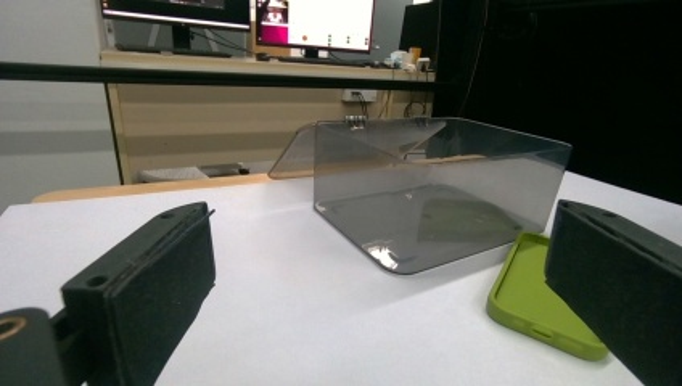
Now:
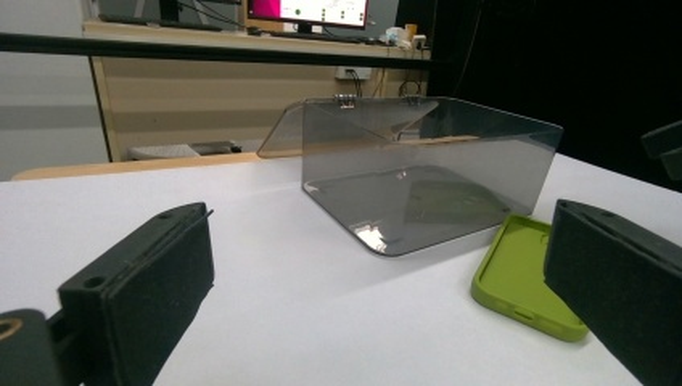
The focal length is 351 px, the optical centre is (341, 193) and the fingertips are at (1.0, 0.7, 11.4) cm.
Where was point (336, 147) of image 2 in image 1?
[348, 167]
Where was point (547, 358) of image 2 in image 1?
[569, 377]
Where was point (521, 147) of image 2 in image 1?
[530, 165]
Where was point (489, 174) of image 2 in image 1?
[500, 192]
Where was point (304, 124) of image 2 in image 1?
[316, 145]
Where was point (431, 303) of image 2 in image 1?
[448, 321]
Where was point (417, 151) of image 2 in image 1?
[428, 171]
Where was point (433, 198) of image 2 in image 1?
[445, 217]
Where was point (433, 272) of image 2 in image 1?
[448, 290]
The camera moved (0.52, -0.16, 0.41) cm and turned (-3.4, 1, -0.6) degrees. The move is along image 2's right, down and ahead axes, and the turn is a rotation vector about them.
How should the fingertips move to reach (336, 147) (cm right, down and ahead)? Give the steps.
In image 1: (348, 167)
Lens distortion: small
Corrected for the turn = (348, 167) rotated by (3.4, -1, 0.6) degrees = (342, 146)
Disparity in x = 342 − 336 = 6 px, too small to triangulate
Depth by eye ≈ 31.1 cm
Right of the camera = (x − centre x) × depth / focal length = (336 − 341) × 31.1 / 351 = -0.4 cm
Down from the camera = (y − centre y) × depth / focal length = (147 − 193) × 31.1 / 351 = -4.1 cm
From the fingertips = (right, down, depth) − fingertips = (-0.4, -4.1, 31.1) − (1.0, 0.7, 11.4) = (-1.4, -4.8, 19.7) cm
Between the fingers? no
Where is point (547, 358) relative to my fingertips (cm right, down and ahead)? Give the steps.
In image 1: (569, 377)
Lens distortion: small
Corrected for the turn = (569, 377) rotated by (3.4, -1, 0.6) degrees = (552, 352)
Disparity in y = 352 − 358 = -6 px, too small to triangulate
Depth by eye ≈ 20.7 cm
Right of the camera ≈ 12.3 cm
Down from the camera ≈ 9.9 cm
From the fingertips = (right, down, depth) − fingertips = (12.3, 9.9, 20.7) − (1.0, 0.7, 11.4) = (11.3, 9.2, 9.3) cm
Between the fingers? no
